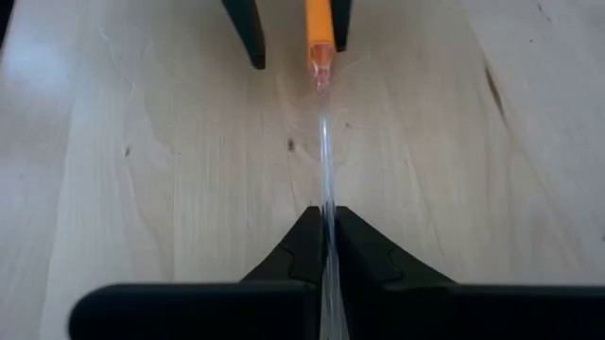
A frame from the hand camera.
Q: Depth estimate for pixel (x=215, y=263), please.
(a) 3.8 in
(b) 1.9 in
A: (a) 3.8 in
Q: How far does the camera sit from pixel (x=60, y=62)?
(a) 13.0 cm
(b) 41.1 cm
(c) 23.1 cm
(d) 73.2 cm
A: (a) 13.0 cm
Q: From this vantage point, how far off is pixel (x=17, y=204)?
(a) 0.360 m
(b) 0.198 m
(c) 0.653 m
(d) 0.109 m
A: (d) 0.109 m
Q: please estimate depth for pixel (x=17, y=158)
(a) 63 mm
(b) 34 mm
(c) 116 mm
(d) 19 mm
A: (c) 116 mm
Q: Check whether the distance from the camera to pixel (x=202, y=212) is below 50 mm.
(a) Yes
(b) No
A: (b) No
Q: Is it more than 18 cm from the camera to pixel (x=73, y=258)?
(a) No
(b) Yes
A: (a) No
